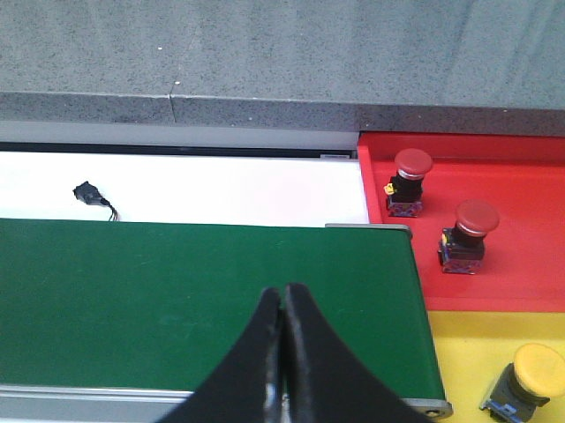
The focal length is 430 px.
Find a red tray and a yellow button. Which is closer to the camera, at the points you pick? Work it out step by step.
Red tray: at (510, 172), depth ≈ 54.3 cm
Yellow button: at (538, 365), depth ≈ 30.0 cm
Comparison: 30.0 < 54.3
Closer: yellow button
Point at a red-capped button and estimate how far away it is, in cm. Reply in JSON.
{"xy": [478, 216], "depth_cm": 39.4}
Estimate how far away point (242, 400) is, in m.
0.066
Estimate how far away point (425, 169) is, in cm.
44.0
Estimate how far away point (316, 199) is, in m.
0.514
